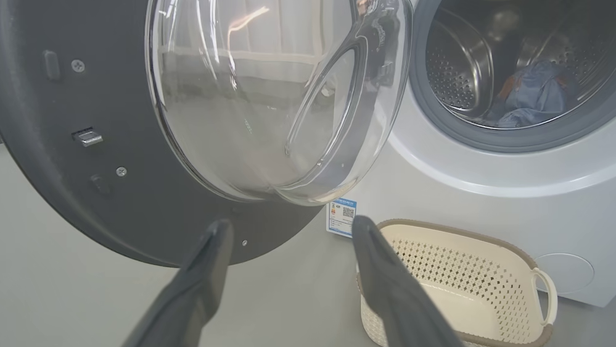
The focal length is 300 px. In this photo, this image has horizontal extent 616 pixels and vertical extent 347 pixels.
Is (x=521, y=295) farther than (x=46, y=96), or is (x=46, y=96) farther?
(x=521, y=295)

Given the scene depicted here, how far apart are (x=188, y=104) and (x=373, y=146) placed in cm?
21.3

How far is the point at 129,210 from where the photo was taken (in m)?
0.210

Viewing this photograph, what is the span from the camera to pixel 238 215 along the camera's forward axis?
31.5 centimetres

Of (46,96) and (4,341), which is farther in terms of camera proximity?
(4,341)

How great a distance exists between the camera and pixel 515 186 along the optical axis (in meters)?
0.506

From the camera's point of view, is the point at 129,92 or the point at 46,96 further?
the point at 129,92

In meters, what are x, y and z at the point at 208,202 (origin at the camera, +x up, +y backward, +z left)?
(-0.027, -0.271, 0.090)

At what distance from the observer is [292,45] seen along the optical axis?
0.264m

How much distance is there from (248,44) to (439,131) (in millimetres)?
394

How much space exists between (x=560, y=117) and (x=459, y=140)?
0.147 meters

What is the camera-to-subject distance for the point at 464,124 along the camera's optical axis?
50.4 cm

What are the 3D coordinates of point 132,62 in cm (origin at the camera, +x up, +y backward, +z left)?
(7.2, -18.8, 11.3)

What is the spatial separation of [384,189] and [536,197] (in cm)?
24.7

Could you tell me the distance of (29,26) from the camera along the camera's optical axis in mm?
141

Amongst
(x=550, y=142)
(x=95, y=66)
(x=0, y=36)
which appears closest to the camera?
(x=0, y=36)

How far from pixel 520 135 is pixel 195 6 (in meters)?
0.501

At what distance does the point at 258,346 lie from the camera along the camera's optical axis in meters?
0.525

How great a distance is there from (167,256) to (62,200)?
0.097 metres

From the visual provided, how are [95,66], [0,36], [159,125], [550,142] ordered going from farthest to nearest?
[550,142] > [159,125] > [95,66] > [0,36]

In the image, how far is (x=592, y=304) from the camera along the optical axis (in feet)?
1.773

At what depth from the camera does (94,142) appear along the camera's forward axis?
0.584 ft

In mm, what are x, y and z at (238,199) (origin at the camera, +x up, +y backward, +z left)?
(-27, -300, 69)
